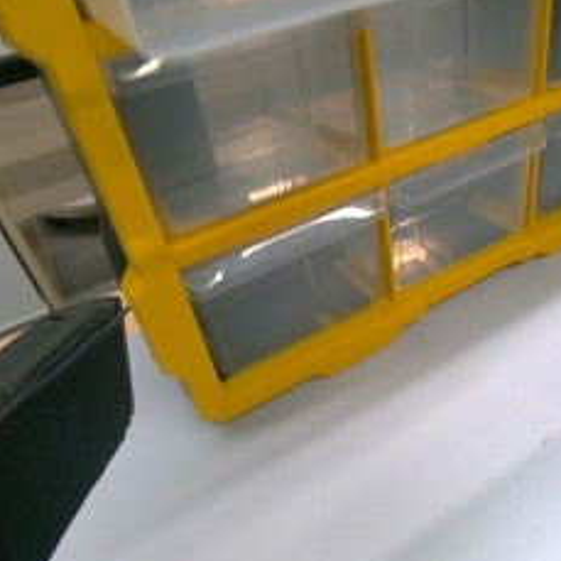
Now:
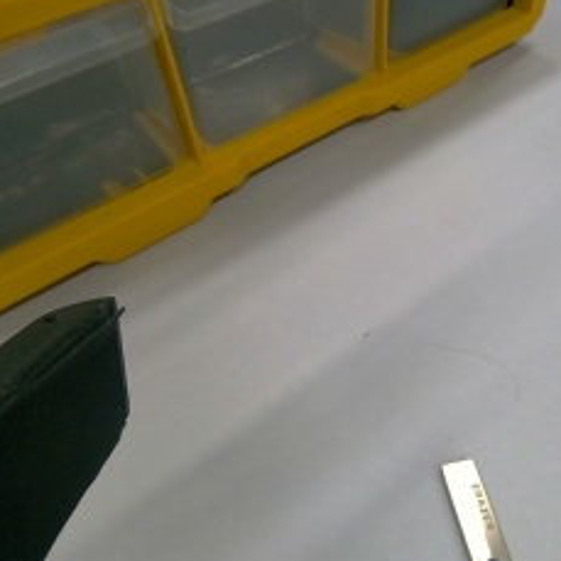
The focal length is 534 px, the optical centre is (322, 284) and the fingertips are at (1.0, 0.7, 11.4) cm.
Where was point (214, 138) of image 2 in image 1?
[403, 281]
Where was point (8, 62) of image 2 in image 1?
[297, 236]
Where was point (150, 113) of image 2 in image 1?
[352, 264]
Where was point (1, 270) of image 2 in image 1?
[254, 379]
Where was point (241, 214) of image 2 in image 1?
[423, 339]
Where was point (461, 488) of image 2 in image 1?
out of view
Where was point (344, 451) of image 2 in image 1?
[541, 536]
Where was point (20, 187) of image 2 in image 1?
[268, 320]
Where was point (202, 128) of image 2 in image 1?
[395, 274]
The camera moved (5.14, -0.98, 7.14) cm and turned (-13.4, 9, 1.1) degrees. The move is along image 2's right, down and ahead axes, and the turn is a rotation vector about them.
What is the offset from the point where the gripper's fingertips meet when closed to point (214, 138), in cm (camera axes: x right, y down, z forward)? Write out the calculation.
Same point in image 1: (403, 281)
Lens distortion: small
Corrected for the turn = (403, 281) rotated by (13.4, -9, -1.1) degrees = (318, 153)
Parallax in x = 318 - 214 = 104 px
Pixels from centre = 318 - 322 = -4 px
Depth = (focal length * move right - pixels from centre * move ahead) / parallax = (534 * 5.14 - (-4) * 7.14) / 104 = (2744.76 - (-28.56)) / 104 = 2773.32 / 104 = 26.7 cm
Right of the camera = (x - centre x) * depth / focal length = (214 - 322) * 26.7 / 534 = -5.4 cm
Down from the camera = (y - centre y) * depth / focal length = (138 - 284) * 26.7 / 534 = -7.3 cm
From the fingertips = (right, down, depth) - fingertips = (-5.4, -7.3, 26.7) - (1.0, 0.7, 11.4) = (-6.4, -8.0, 15.3) cm
Would the fingertips close on that exact spot? no
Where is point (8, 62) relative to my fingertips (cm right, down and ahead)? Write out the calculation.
Same point in image 1: (297, 236)
Lens distortion: small
Corrected for the turn = (297, 236) rotated by (13.4, -9, -1.1) degrees = (205, 104)
Parallax in x = 205 - 8 = 197 px
Pixels from centre = 205 - 322 = -117 px
Depth = (focal length * move right - pixels from centre * move ahead) / parallax = (534 * 5.14 - (-117) * 7.14) / 197 = (2744.76 - (-835.38)) / 197 = 3580.14 / 197 = 18.2 cm
Right of the camera: about -10.8 cm
Down from the camera: about -7.7 cm
From the fingertips = (right, down, depth) - fingertips = (-10.8, -7.7, 18.2) - (1.0, 0.7, 11.4) = (-11.8, -8.4, 6.8) cm
Would the fingertips close on that exact spot? no
